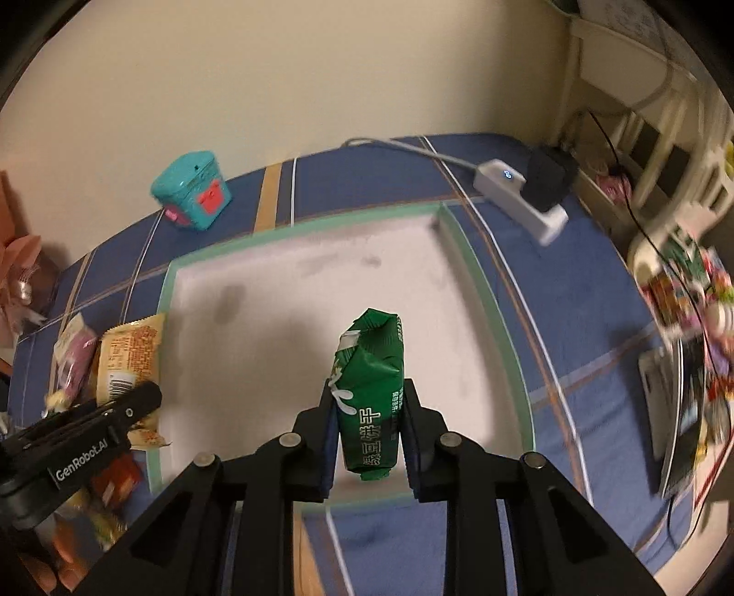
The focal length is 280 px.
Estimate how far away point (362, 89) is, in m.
0.31
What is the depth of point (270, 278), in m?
0.25
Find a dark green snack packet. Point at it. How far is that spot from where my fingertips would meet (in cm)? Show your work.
Where the fingertips would meet: at (368, 392), depth ≈ 12.9 cm
Dark green snack packet: at (365, 381), depth ≈ 8.9 cm
Ahead = object depth − fingertip depth = 8.9 − 12.9 = -4.0 cm
Right of the fingertips ≈ -0.1 cm
Down from the fingertips ≈ -1.5 cm
Distance = √(ahead² + right² + down²) = √((-4.0)² + (-0.1)² + (-1.5)²) = 4.3 cm
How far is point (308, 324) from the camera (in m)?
0.22
